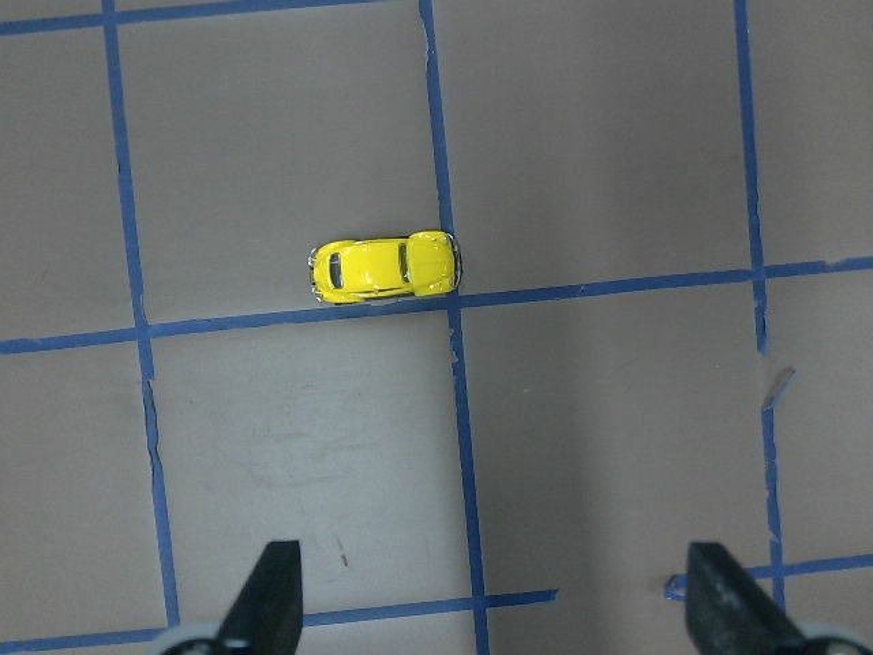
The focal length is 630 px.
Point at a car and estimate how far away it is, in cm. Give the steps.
Location: (416, 265)
Edge pixels: (309, 274), (460, 260)
Size in pixels = sqrt((460 - 309)**2 + (274 - 260)**2) = 152 px
Actual size ~ 11.3 cm
Depth = focal length * actual size / size in pixels = 630 * 11.3 / 152 = 46.8 cm
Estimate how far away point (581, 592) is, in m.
0.506
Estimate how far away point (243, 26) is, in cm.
48.2
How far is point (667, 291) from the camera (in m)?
0.498
